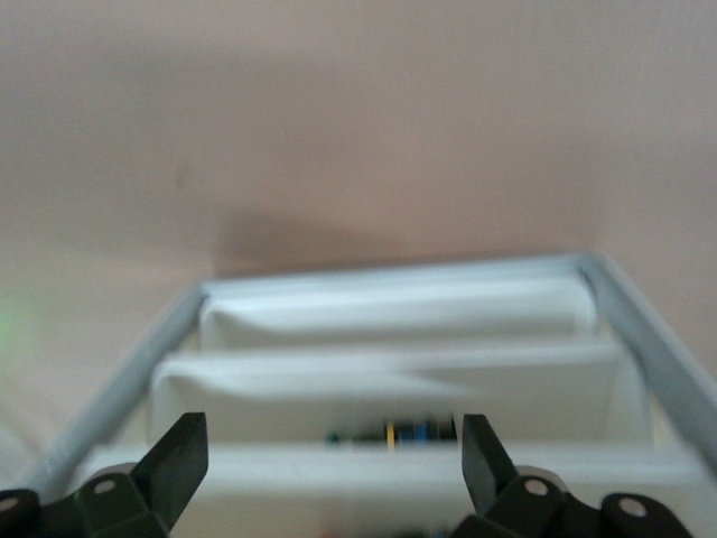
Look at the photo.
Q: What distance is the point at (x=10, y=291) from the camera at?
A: roughly 0.362 metres
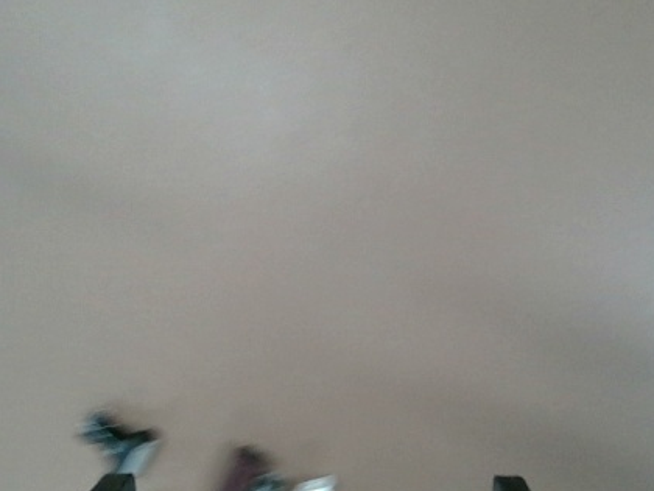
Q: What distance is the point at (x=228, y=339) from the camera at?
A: roughly 0.545 metres
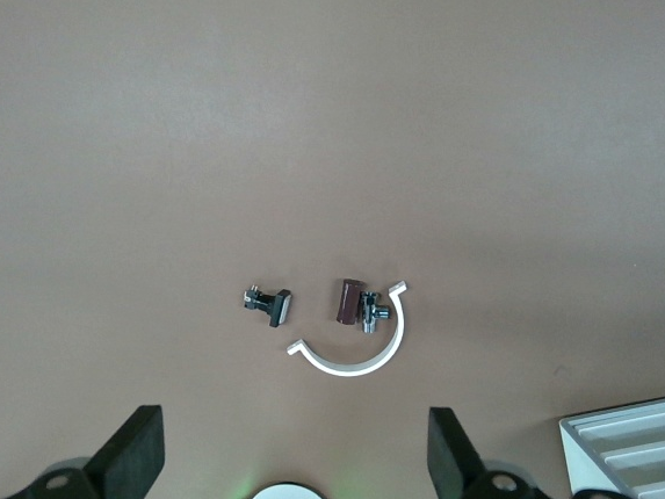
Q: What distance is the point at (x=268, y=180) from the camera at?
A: roughly 0.635 metres
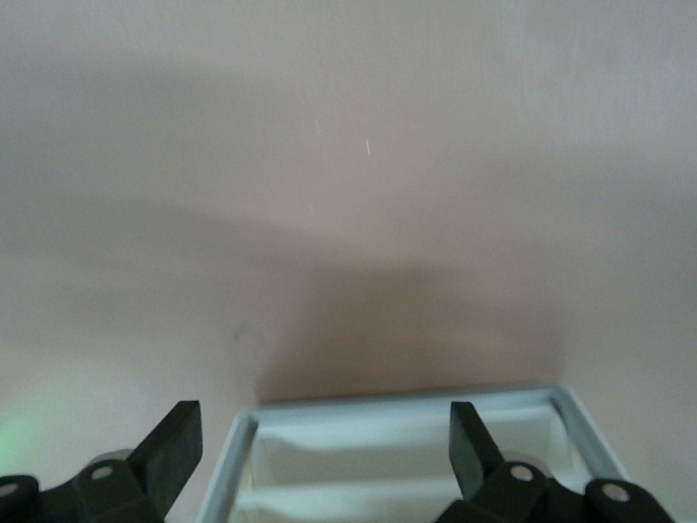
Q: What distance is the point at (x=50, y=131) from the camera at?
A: roughly 0.286 metres
